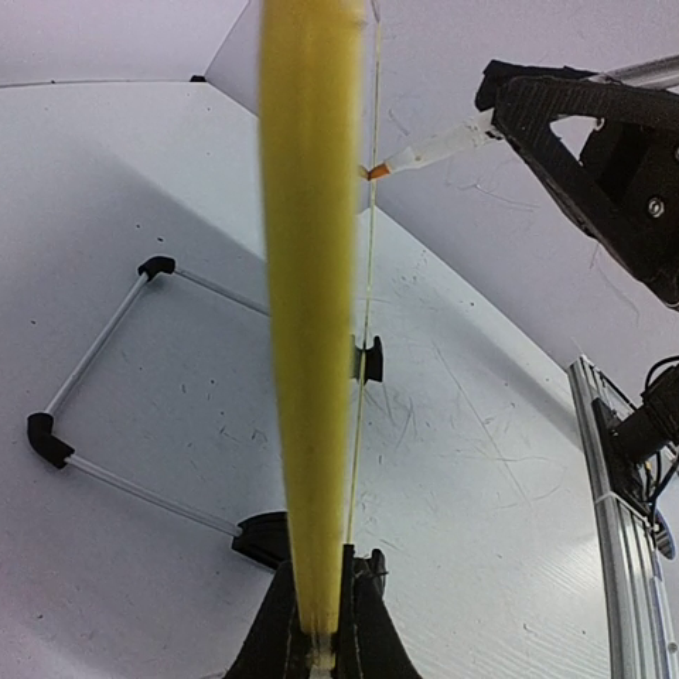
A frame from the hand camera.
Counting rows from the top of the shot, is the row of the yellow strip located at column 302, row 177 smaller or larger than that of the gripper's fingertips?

smaller

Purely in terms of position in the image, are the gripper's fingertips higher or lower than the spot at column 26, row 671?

higher

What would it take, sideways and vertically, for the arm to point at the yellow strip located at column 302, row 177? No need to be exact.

left 0 centimeters, up 8 centimeters

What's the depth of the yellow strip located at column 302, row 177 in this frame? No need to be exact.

about 4 centimeters

